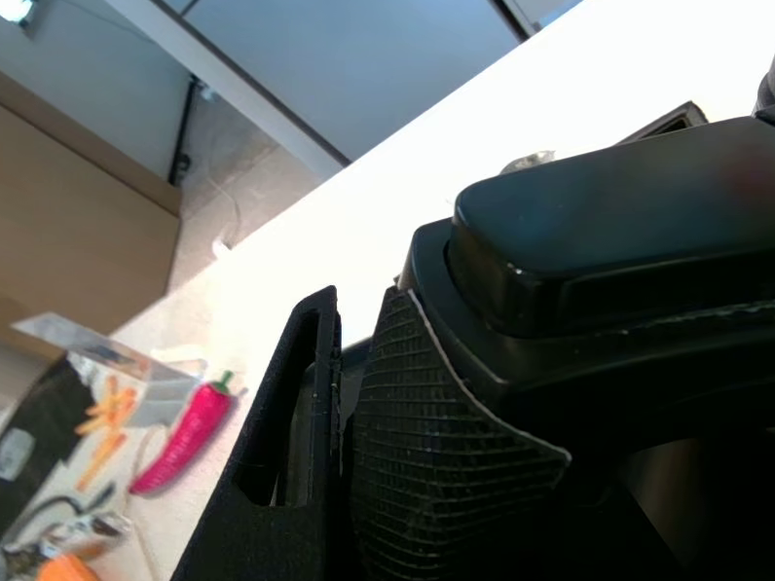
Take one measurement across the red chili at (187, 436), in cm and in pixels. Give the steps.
True size ≈ 14.3 cm
Edges: (148, 493), (232, 373)
Size in pixels = √((232 − 148)² + (493 − 373)²) = 146 px
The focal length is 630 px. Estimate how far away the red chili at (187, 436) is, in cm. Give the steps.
Depth = focal length × true size / size in pixels = 630 × 14.3 / 146 = 61.7 cm
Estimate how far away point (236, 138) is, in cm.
311.8
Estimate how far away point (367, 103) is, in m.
1.93
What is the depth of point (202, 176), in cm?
322.5
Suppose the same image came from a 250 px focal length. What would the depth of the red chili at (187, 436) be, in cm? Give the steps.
Depth = focal length × true size / size in pixels = 250 × 14.3 / 146 = 24.5 cm
